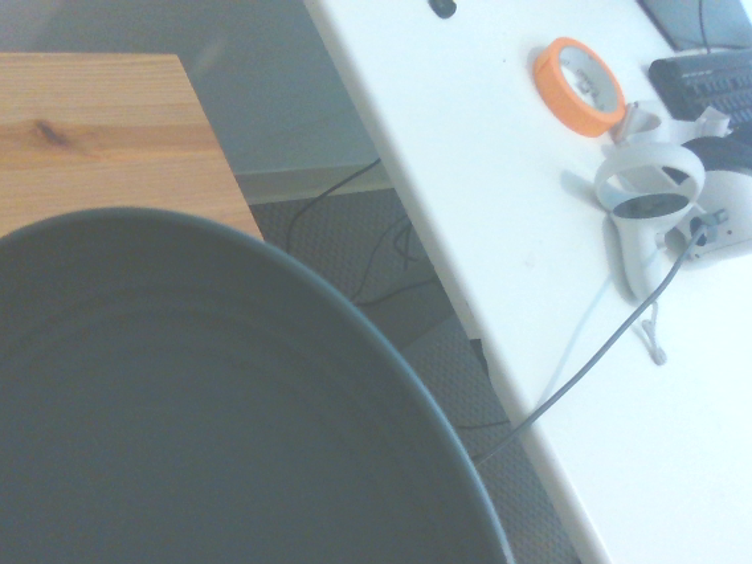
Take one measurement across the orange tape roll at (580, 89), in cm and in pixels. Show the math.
Real size ≈ 10.0 cm
Edge pixels: (546, 49), (610, 125)
Apparent size = √((610 - 546)² + (125 - 49)²) = 99 px
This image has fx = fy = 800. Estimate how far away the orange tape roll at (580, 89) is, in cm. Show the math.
Depth = focal length · real size / apparent size = 800 · 10.0 / 99 = 80.8 cm
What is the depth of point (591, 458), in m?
0.620
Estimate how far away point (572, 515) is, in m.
0.591
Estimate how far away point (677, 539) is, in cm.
63.4
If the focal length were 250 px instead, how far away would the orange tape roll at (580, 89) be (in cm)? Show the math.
Depth = focal length · real size / apparent size = 250 · 10.0 / 99 = 25.3 cm
